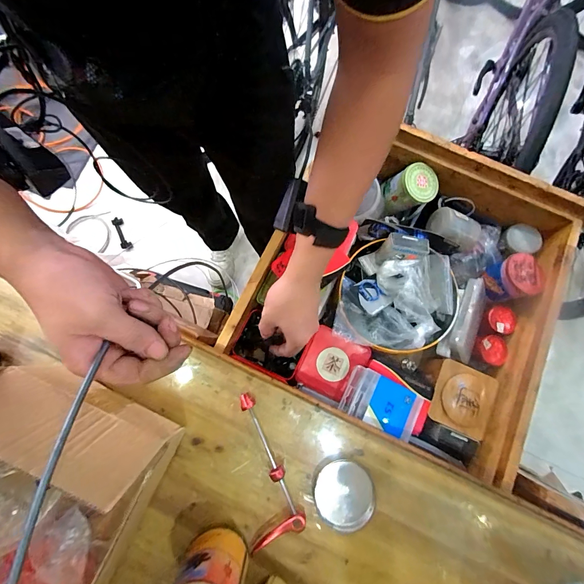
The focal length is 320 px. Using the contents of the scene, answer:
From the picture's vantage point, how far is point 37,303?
0.227m

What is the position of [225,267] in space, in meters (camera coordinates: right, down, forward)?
(-0.252, -0.098, 1.231)

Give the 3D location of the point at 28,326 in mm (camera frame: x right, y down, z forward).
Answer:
(-334, 41, 421)

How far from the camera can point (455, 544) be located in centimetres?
38.7

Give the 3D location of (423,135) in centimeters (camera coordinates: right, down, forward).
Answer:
(21.7, -25.8, 50.8)

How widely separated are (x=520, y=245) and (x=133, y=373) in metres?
0.607

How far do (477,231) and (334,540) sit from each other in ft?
1.600

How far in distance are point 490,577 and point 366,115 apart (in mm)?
523

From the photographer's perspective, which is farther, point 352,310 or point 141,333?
point 352,310

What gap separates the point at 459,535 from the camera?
38.8 centimetres

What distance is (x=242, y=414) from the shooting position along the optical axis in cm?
40.3

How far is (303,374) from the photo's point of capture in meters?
0.509

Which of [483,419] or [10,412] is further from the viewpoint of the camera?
[483,419]

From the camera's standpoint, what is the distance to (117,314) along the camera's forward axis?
24.1cm

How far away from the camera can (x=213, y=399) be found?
408 millimetres

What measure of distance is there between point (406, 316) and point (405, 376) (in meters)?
0.092

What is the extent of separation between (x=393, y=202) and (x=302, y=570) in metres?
0.536

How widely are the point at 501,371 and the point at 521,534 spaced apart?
22.3 cm

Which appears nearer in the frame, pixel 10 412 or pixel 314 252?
pixel 10 412

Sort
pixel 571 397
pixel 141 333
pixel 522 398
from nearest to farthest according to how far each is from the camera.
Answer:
pixel 141 333 < pixel 522 398 < pixel 571 397

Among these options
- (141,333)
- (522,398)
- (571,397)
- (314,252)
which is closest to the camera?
(141,333)

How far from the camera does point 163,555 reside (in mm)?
377

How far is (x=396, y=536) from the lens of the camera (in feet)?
1.273
